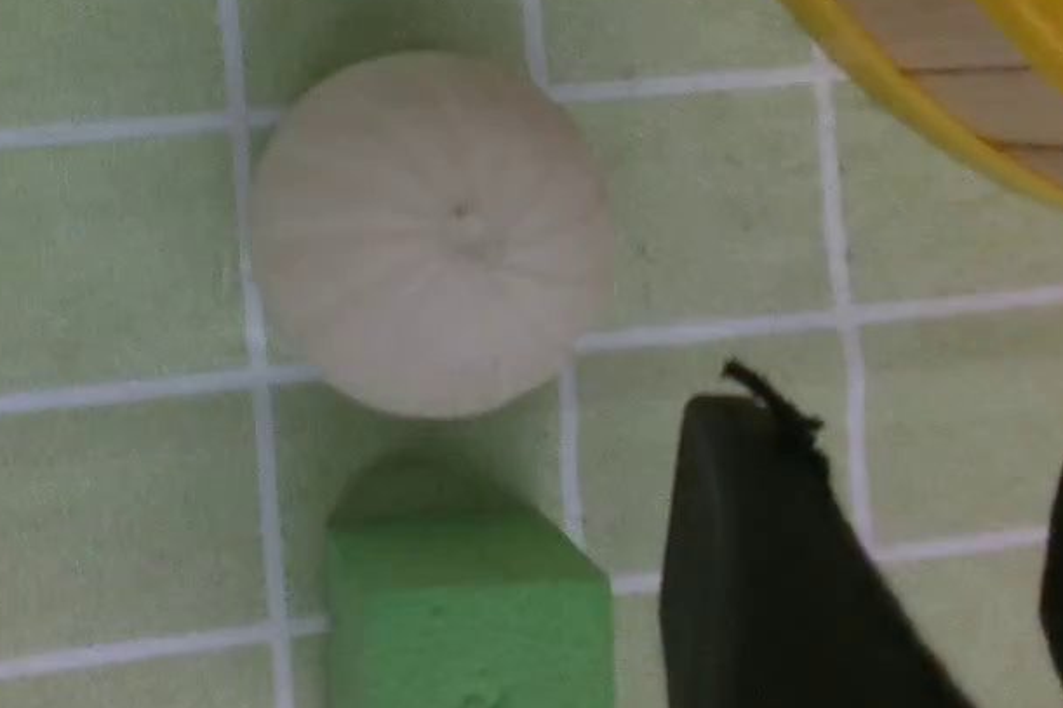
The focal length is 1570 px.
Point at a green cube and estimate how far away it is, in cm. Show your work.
Location: (474, 646)
Endpoints: (327, 593), (611, 593)
Size in the image = 611 - 327 = 284 px
True size ≈ 4.0 cm
Depth = focal length × true size / size in the image = 1570 × 4.0 / 284 = 22.1 cm
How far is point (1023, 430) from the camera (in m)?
0.263
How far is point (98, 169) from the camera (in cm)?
24.1
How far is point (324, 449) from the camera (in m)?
0.245
